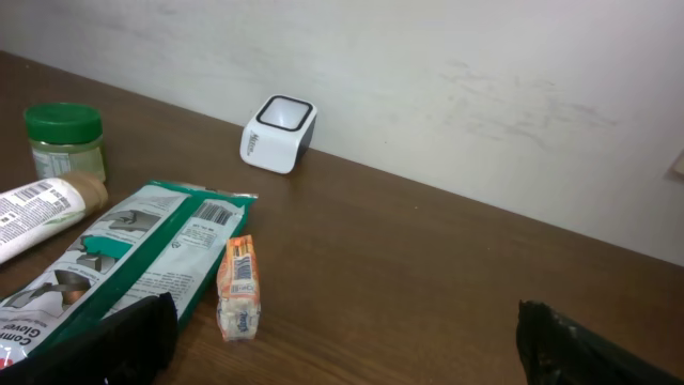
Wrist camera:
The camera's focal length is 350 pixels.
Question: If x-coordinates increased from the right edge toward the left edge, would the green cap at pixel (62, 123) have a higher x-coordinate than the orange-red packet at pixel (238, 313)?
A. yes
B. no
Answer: A.

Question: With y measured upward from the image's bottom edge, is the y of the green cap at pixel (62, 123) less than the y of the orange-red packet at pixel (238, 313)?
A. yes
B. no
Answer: B.

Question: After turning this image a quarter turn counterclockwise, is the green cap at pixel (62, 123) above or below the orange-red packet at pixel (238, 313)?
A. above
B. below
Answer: B.

